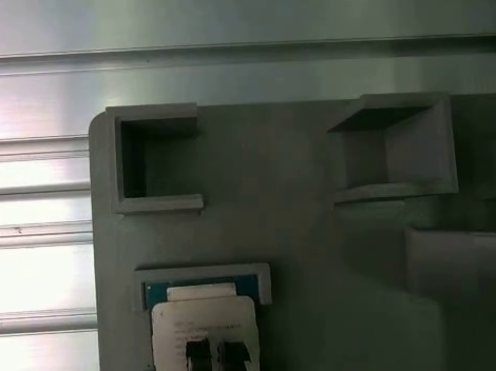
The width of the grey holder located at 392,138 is 49 mm.
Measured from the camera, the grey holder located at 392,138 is 184 mm away.
